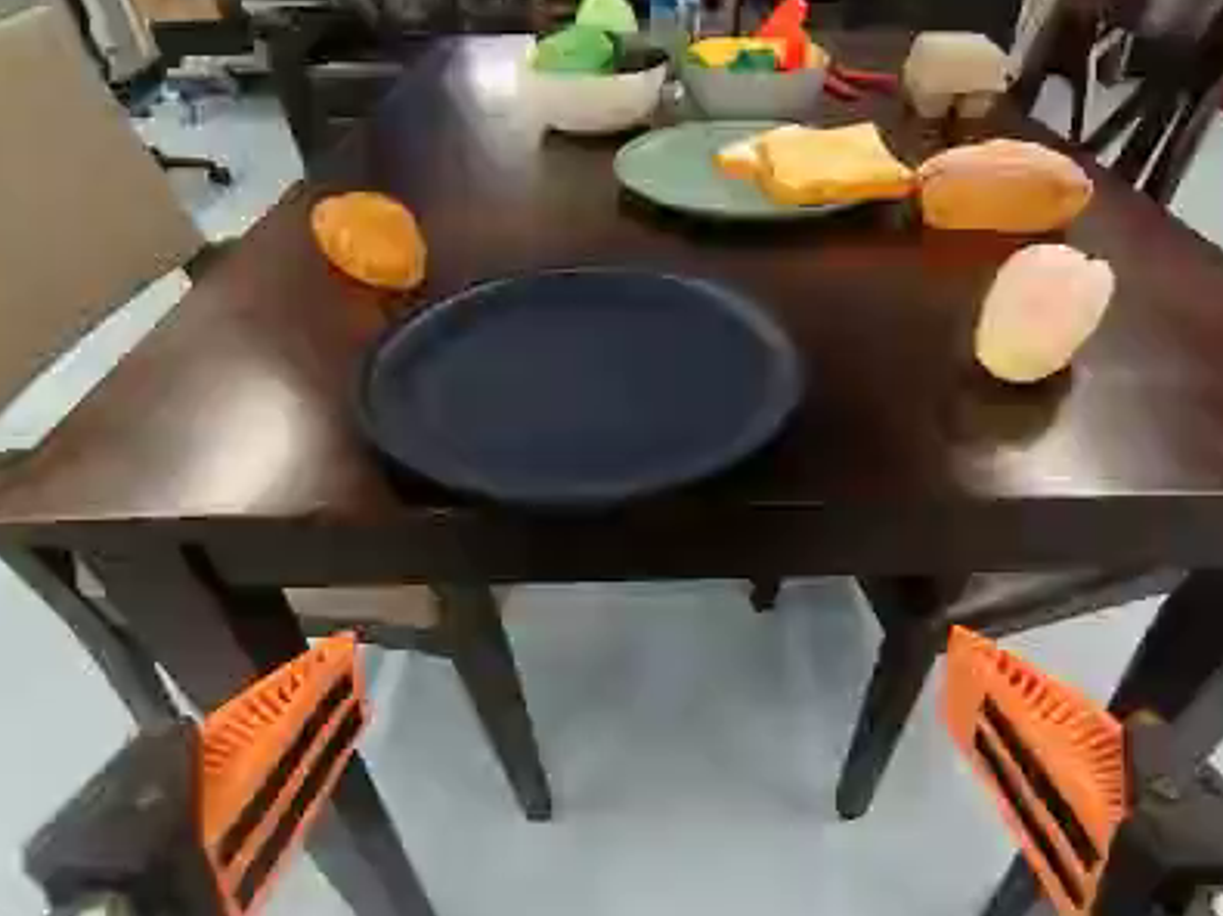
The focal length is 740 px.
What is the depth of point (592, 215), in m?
0.636
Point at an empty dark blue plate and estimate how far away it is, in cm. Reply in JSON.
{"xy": [580, 385], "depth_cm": 42.0}
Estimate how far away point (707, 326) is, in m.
0.466
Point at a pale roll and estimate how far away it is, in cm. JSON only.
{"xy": [1044, 311], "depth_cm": 41.5}
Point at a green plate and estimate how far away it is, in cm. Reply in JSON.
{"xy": [688, 190], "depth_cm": 66.4}
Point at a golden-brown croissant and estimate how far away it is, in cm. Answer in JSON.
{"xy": [373, 239], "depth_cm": 52.1}
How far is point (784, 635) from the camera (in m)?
1.187
